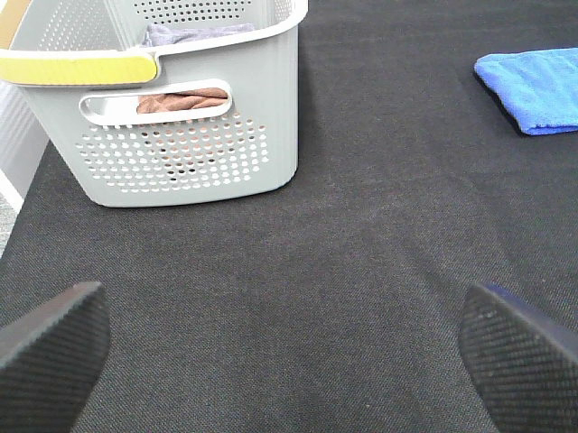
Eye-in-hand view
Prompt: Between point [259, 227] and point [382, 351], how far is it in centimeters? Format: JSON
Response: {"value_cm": 15.3}

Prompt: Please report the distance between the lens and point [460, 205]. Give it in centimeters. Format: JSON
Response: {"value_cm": 41.9}

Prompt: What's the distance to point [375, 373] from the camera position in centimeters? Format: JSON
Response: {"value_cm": 32.7}

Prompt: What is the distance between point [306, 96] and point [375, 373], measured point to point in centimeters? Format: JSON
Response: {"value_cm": 32.9}

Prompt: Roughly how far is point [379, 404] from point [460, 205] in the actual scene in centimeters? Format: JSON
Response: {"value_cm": 19.9}

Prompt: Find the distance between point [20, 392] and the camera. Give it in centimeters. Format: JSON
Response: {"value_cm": 8.1}

